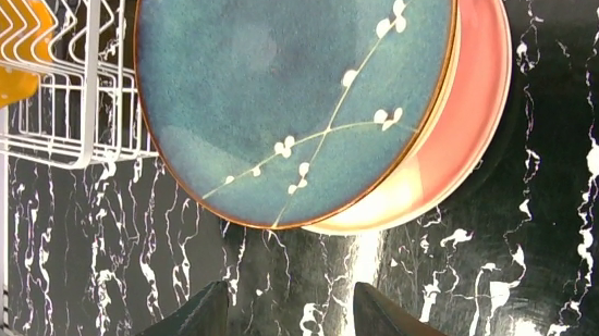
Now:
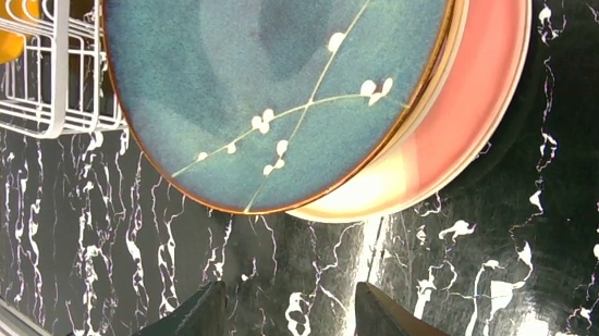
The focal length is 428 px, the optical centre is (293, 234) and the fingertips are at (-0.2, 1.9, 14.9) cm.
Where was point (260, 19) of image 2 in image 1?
[280, 59]
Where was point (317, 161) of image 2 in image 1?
[338, 179]
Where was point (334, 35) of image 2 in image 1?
[348, 72]
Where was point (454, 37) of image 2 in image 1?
[450, 72]
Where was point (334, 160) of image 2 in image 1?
[354, 178]
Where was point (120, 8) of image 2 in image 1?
[151, 51]
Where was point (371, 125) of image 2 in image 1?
[385, 147]
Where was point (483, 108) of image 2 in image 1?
[475, 130]
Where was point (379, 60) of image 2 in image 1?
[389, 93]
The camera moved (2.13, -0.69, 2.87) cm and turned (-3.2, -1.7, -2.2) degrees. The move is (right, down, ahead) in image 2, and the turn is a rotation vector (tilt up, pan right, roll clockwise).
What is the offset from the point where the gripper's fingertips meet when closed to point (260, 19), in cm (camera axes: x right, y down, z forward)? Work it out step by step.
In image 1: (280, 59)
Lens distortion: small
Corrected for the turn = (280, 59) rotated by (3.2, 1.7, 2.2) degrees = (300, 30)
Disparity in x = 300 - 260 = 40 px
Pixels from centre = 300 - 293 = 7 px
Depth = (focal length · move right - pixels from centre · move ahead) / disparity = (428 · 2.13 - 7 · 2.87) / 40 = (911.64 - 20.09) / 40 = 891.55 / 40 = 22.3 cm
Right of the camera = (x - centre x) · depth / focal length = (260 - 293) · 22.3 / 428 = -1.7 cm
Down from the camera = (y - centre y) · depth / focal length = (19 - 234) · 22.3 / 428 = -11.2 cm
From the fingertips = (right, down, depth) - fingertips = (-1.7, -11.2, 22.3) - (-0.2, 1.9, 14.9) = (-1.5, -13.1, 7.4) cm
Is that point where the fingertips would close? no
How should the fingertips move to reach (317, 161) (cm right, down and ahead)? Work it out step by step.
In image 1: (338, 179)
Lens distortion: small
Corrected for the turn = (338, 179) rotated by (3.2, 1.7, 2.2) degrees = (354, 156)
Disparity in x = 354 - 317 = 37 px
Pixels from centre = 354 - 293 = 61 px
Depth = (focal length · move right - pixels from centre · move ahead) / disparity = (428 · 2.13 - 61 · 2.87) / 37 = (911.64 - 175.07) / 37 = 736.57 / 37 = 19.9 cm
Right of the camera = (x - centre x) · depth / focal length = (317 - 293) · 19.9 / 428 = 1.1 cm
Down from the camera = (y - centre y) · depth / focal length = (161 - 234) · 19.9 / 428 = -3.4 cm
From the fingertips = (right, down, depth) - fingertips = (1.1, -3.4, 19.9) - (-0.2, 1.9, 14.9) = (1.3, -5.3, 5.0) cm
Is that point where the fingertips would close? no
